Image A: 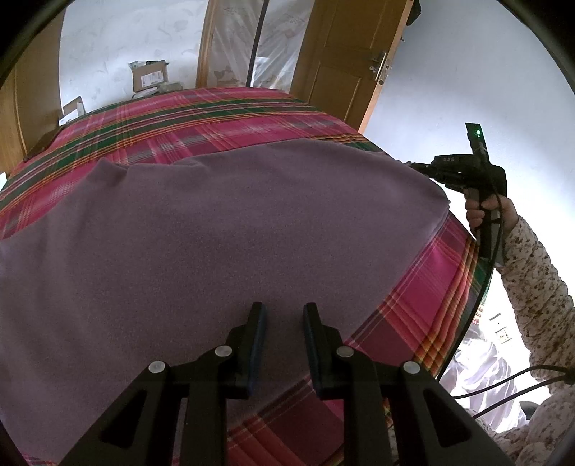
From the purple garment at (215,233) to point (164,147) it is 7.1 inches.
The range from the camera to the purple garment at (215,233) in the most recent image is 5.7 inches.
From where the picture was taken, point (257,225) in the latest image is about 6.1 inches away.
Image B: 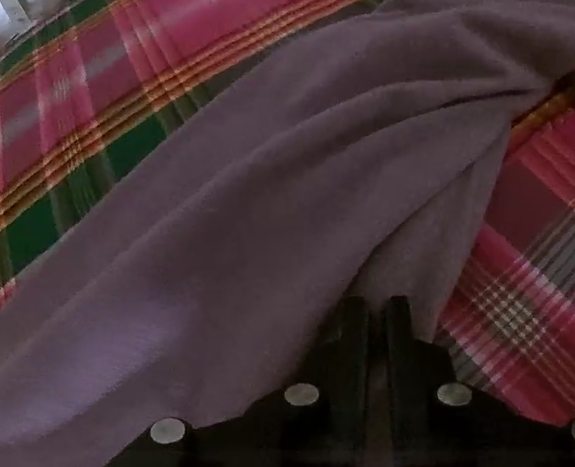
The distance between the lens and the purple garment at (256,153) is 6.2 inches.
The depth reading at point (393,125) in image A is 42.0 inches.
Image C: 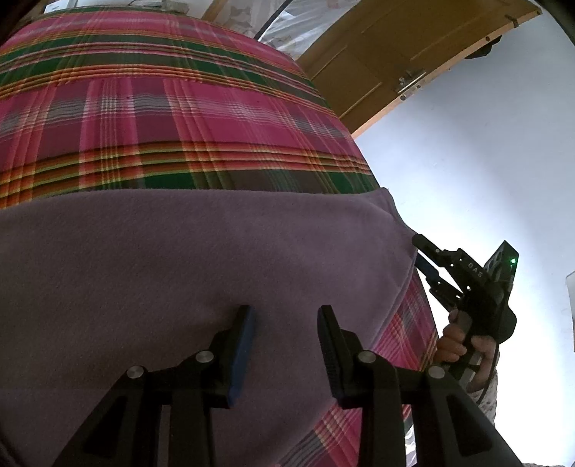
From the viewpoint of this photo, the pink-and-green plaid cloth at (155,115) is 5.8 inches away.
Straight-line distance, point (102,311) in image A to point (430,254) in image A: 11.5 inches.
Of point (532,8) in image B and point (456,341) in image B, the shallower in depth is point (456,341) in image B.
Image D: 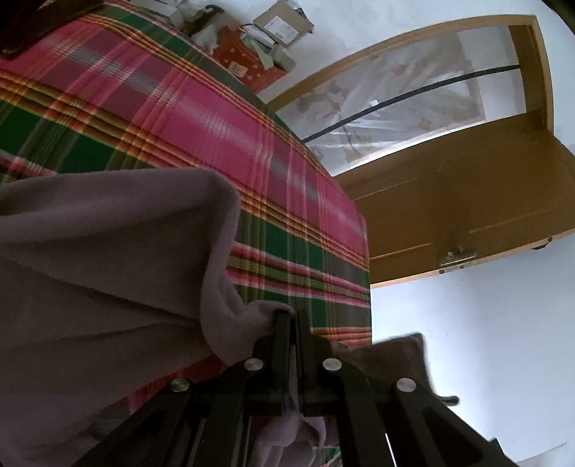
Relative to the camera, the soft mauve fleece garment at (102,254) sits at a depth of 4.4 inches.
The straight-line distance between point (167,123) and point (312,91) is 55.1 inches.
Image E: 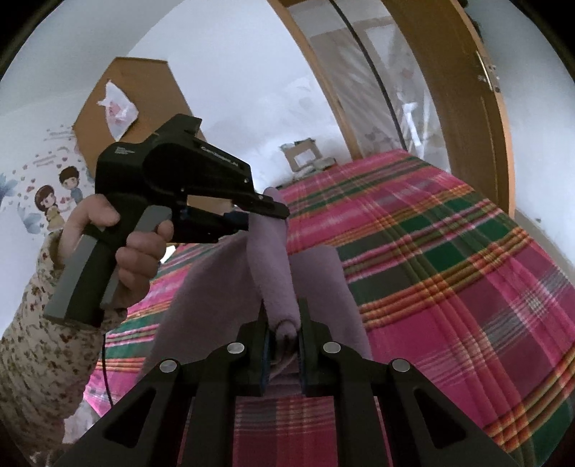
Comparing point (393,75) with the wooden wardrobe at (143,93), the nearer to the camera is the wooden wardrobe at (143,93).
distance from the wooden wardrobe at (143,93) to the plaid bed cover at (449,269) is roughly 64.6 inches
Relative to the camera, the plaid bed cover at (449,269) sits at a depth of 6.6 inches.
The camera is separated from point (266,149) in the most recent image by 58.9 inches.
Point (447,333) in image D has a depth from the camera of 36.5 inches.
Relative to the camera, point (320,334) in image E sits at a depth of 3.5 inches.
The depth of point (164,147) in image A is 9.0 inches.
